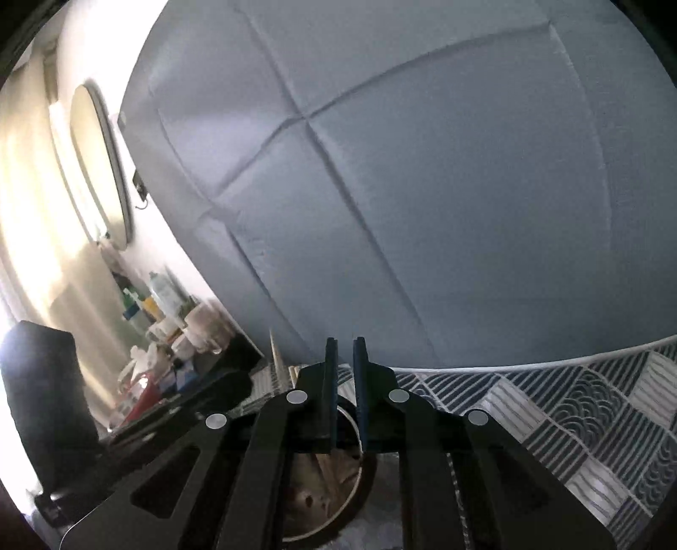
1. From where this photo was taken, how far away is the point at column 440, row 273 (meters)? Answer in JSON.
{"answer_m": 0.219}
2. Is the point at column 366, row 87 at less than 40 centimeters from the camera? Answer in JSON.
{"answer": true}
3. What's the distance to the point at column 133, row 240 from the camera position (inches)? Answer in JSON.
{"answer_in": 23.2}
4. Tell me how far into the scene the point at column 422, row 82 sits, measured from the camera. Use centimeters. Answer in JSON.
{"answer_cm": 12.9}
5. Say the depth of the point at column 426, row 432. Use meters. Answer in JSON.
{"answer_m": 0.060}
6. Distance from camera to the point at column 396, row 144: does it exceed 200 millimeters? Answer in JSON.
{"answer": false}
